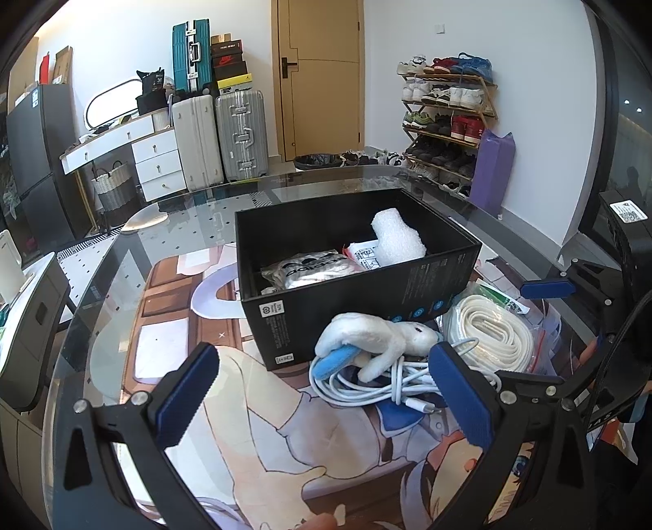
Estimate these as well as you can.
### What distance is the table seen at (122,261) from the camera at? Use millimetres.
Approximately 292mm.

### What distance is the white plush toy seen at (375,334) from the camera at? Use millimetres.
Approximately 130mm.

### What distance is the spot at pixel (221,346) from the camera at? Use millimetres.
Approximately 187mm.

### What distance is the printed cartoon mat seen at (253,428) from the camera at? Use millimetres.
Approximately 135mm.

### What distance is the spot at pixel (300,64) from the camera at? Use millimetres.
Approximately 1718mm.

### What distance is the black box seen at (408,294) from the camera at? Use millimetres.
Approximately 168mm.

